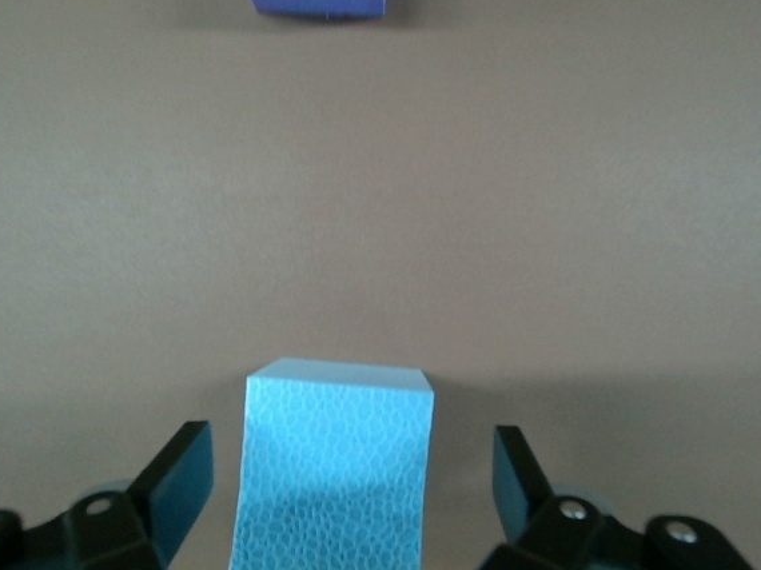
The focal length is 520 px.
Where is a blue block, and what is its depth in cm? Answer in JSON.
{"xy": [335, 457], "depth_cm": 15.5}
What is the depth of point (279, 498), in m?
0.153
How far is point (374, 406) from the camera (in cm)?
15.8
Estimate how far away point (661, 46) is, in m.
0.237
